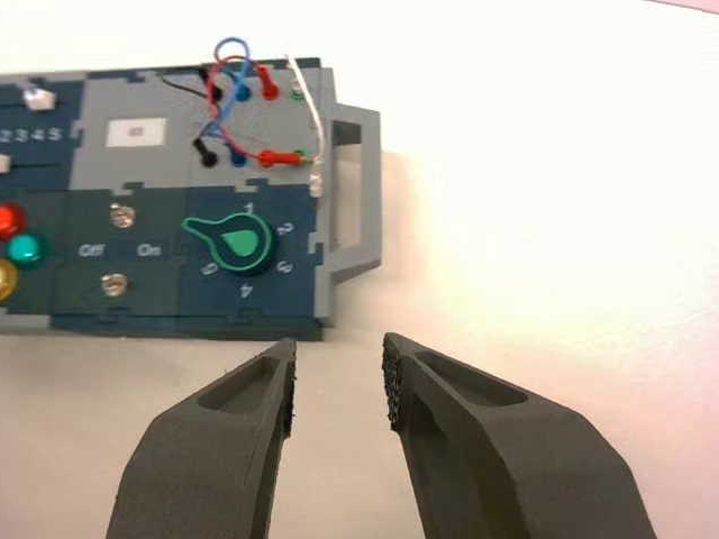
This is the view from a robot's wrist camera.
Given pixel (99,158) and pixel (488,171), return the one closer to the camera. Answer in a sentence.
It's pixel (99,158).
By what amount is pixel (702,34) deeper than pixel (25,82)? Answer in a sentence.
It's 9.4 cm farther away.
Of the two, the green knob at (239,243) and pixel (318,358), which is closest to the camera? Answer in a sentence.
The green knob at (239,243) is closest.
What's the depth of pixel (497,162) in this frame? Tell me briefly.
Around 45.0 cm.
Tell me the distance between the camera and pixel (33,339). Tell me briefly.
Around 41.7 cm.
